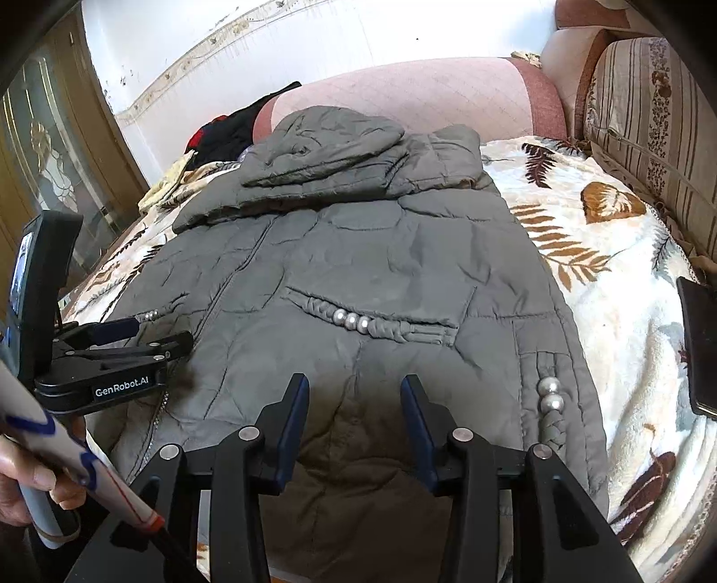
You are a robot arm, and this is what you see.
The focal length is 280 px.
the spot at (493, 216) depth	20 cm
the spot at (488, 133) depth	46 cm
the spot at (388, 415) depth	13 cm
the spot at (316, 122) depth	35 cm
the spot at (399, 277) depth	19 cm
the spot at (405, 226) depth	24 cm
